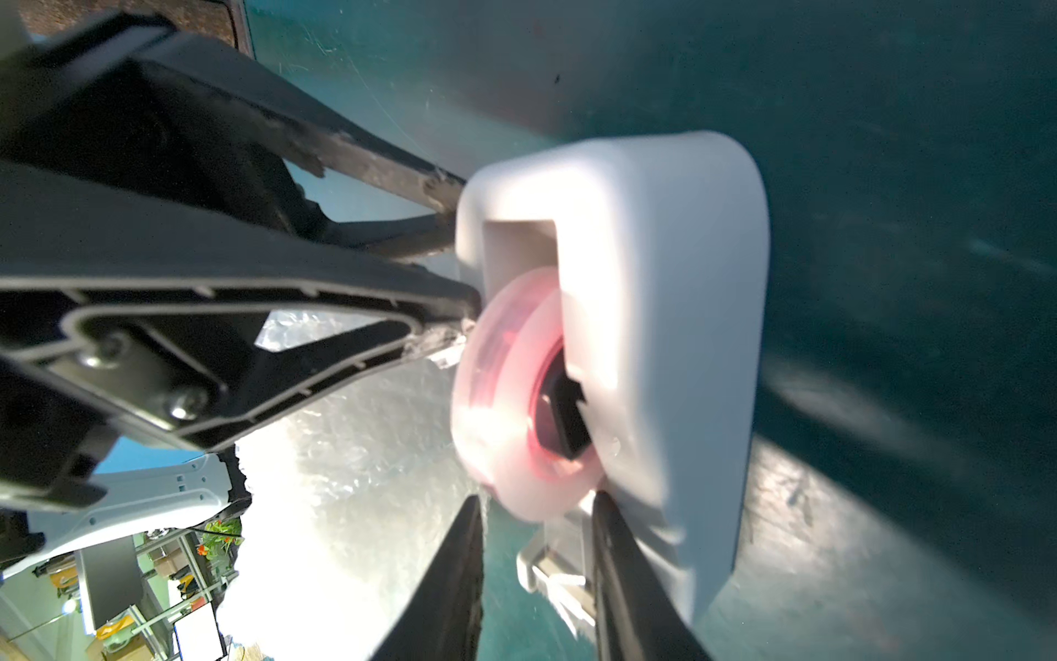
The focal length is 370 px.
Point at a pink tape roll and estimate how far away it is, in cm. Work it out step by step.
Location: (534, 480)
Edge pixels: (492, 299), (542, 520)
Size in pixels = √((542 − 492)² + (520 − 299)²) = 227 px
Actual size ≈ 4.6 cm
Distance = focal length × actual size / size in pixels = 370 × 4.6 / 227 = 7.5 cm
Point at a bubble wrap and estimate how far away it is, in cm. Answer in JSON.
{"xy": [358, 480], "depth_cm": 13.7}
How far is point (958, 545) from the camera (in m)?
0.072
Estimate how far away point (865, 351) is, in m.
0.076
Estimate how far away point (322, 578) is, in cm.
13.2
